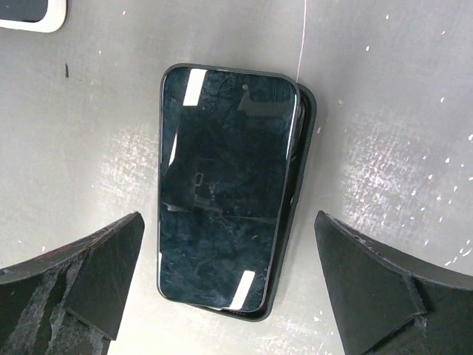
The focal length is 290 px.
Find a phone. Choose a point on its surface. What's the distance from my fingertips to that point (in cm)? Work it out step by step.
Where the fingertips would meet: pixel (229, 219), depth ≈ 14.9 cm
Phone: pixel (232, 123), depth ≈ 15.1 cm
Forward = object depth - fingertip depth = 15.1 - 14.9 = 0.2 cm
Right of the fingertips ≈ 0.2 cm
Down from the fingertips ≈ -4.9 cm
Total distance = √(forward² + right² + down²) = √(0.2² + 0.2² + (-4.9)²) = 4.9 cm
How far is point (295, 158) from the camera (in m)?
0.17
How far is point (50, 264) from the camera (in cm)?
8.2
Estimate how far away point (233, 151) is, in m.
0.15
